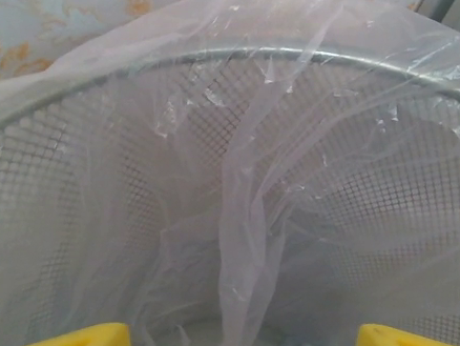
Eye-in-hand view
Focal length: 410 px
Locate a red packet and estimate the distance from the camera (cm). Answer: There isn't a red packet in this view.
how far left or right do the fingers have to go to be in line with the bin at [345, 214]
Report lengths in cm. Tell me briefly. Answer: 5.1 centimetres right.
